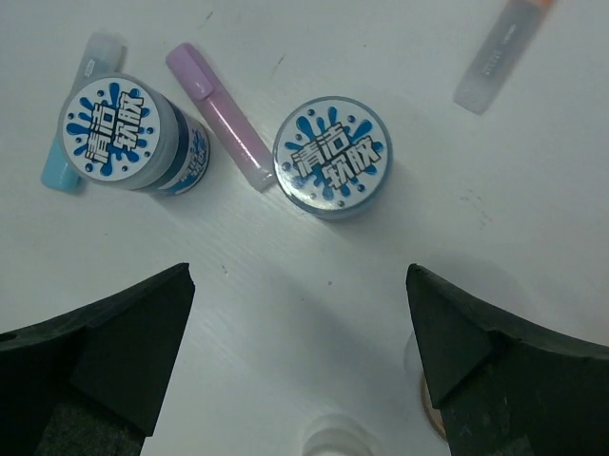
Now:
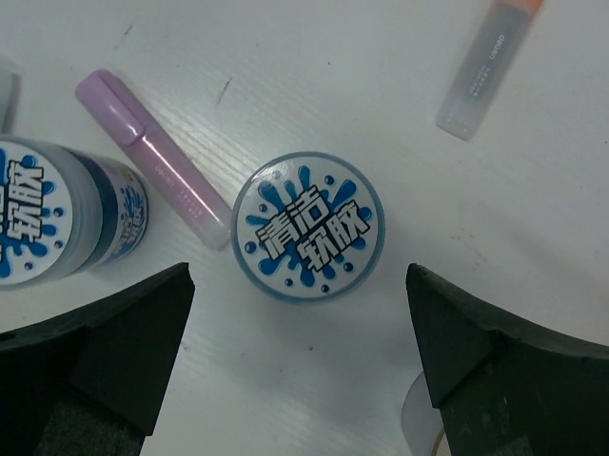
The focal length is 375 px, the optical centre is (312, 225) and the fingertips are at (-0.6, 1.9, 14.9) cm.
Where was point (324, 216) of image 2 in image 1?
[344, 146]
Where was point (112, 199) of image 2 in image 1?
[186, 136]
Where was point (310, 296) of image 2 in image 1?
[329, 208]
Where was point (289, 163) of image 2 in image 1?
[321, 104]
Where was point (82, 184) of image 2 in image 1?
[168, 115]
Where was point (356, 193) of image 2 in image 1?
[371, 130]
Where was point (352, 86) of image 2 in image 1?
[383, 65]
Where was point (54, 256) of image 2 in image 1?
[143, 162]
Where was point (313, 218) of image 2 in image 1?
[337, 147]
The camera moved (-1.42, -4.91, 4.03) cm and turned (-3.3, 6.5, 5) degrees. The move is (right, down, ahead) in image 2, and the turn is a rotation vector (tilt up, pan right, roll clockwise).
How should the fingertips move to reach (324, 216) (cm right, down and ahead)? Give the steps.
In image 1: (344, 146)
Lens distortion: small
Without the rotation = (344, 146) rotated by (3.3, -6.5, -5) degrees = (294, 123)
Disparity in y = 123 - 216 = -93 px
Pixels from centre = 123 - 225 = -102 px
Depth = (focal length · move down - pixels from centre · move ahead) / disparity = (375 · (-4.91) - (-102) · 4.03) / (-93) = (-1841.25 - (-411.06)) / (-93) = -1430.19 / (-93) = 15.4 cm
Right of the camera = (x - centre x) · depth / focal length = (324 - 312) · 15.4 / 375 = 0.5 cm
Down from the camera = (y - centre y) · depth / focal length = (216 - 225) · 15.4 / 375 = -0.4 cm
Offset = (right, down, depth) - fingertips = (0.5, -0.4, 15.4) - (-0.6, 1.9, 14.9) = (1.1, -2.3, 0.5) cm
Between the fingers? no
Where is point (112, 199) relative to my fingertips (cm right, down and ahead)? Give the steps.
In image 1: (186, 136)
Lens distortion: small
Without the rotation = (186, 136) rotated by (3.3, -6.5, -5) degrees = (125, 122)
Disparity in y = 122 - 199 = -77 px
Pixels from centre = 122 - 225 = -103 px
Depth = (focal length · move down - pixels from centre · move ahead) / disparity = (375 · (-4.91) - (-103) · 4.03) / (-77) = (-1841.25 - (-415.09)) / (-77) = -1426.16 / (-77) = 18.5 cm
Right of the camera = (x - centre x) · depth / focal length = (112 - 312) · 18.5 / 375 = -9.9 cm
Down from the camera = (y - centre y) · depth / focal length = (199 - 225) · 18.5 / 375 = -1.3 cm
Offset = (right, down, depth) - fingertips = (-9.9, -1.3, 18.5) - (-0.6, 1.9, 14.9) = (-9.3, -3.2, 3.6) cm
Between the fingers? no
